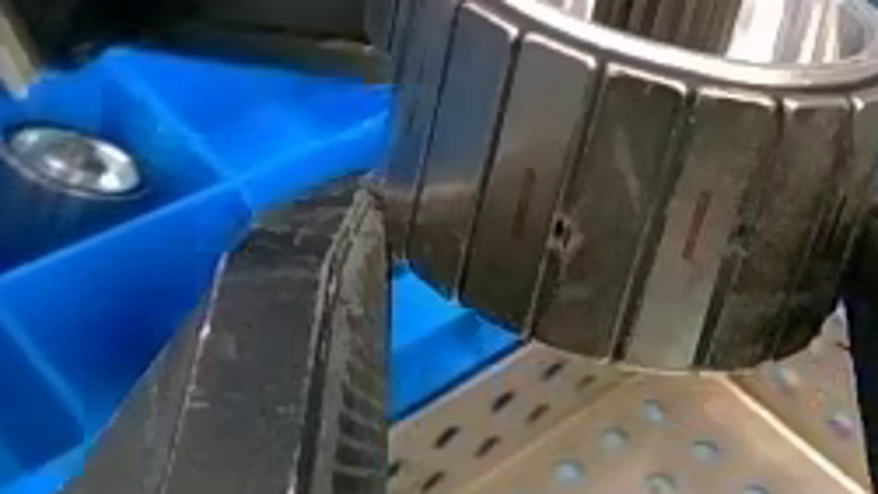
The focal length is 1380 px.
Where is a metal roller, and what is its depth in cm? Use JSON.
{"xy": [652, 117], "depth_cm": 8.1}
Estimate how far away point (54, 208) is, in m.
0.28
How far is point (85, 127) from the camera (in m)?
0.31
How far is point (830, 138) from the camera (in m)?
0.08
